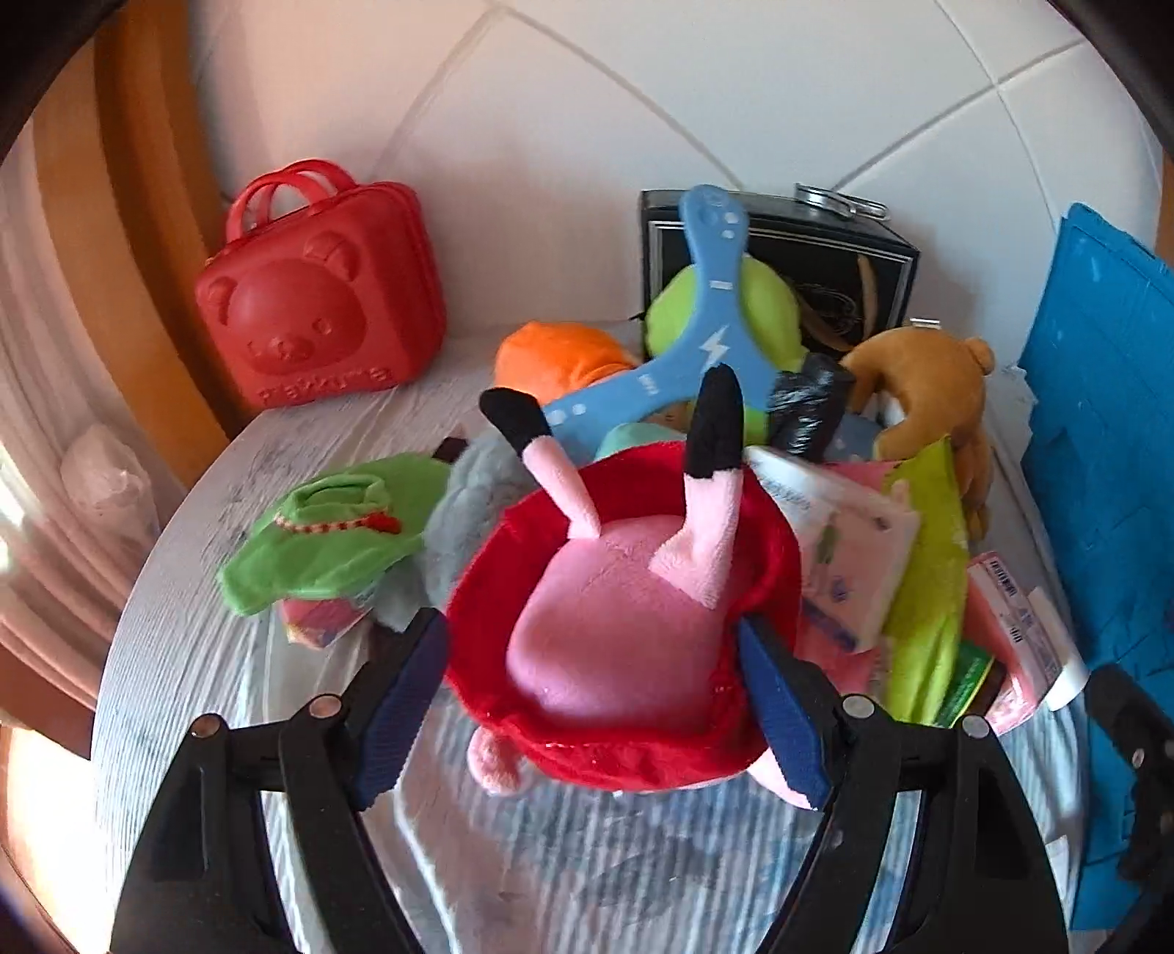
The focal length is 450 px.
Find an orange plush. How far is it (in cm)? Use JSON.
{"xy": [548, 362], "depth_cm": 36.9}
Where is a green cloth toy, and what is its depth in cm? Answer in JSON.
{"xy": [340, 528], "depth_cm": 27.7}
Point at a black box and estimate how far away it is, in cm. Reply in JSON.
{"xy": [813, 246], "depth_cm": 32.6}
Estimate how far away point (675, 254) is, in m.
0.368
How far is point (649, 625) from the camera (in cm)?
11.0
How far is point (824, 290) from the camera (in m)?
0.352
